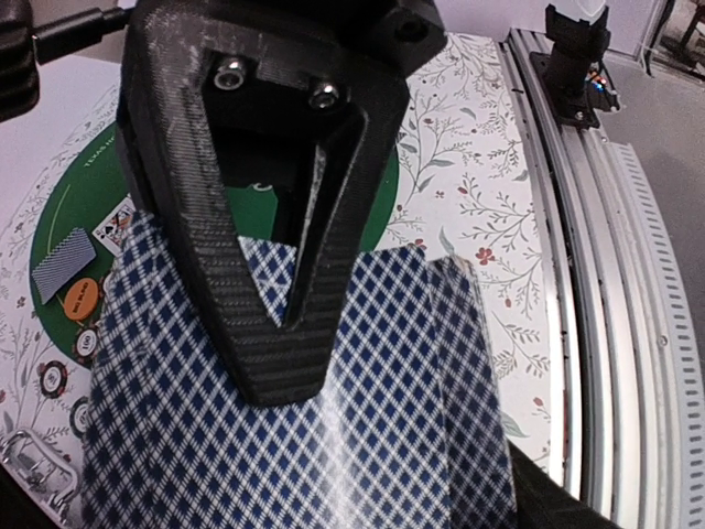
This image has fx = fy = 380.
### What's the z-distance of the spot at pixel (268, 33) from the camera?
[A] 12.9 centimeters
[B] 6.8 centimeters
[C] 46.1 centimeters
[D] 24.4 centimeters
B

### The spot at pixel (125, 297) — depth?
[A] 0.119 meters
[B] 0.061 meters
B

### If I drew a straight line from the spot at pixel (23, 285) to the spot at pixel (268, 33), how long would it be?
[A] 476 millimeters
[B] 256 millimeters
A

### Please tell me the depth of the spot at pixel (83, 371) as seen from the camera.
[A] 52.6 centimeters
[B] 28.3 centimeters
B

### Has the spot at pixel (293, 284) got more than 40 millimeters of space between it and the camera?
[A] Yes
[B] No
A

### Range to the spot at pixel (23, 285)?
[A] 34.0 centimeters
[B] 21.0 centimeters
A

